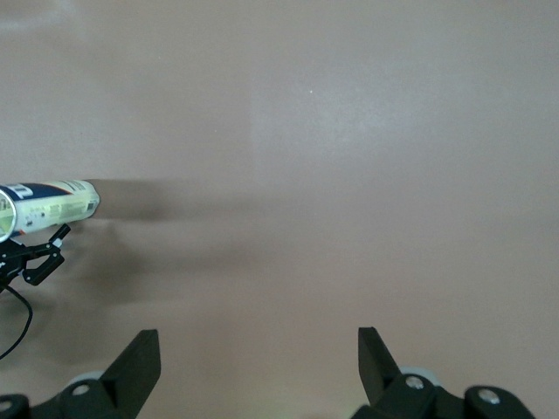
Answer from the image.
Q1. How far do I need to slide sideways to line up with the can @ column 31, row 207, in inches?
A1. Left by 12.3 in.

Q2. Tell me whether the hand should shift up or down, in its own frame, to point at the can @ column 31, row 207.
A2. Up.

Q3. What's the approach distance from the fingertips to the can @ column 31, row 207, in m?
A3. About 0.281 m.

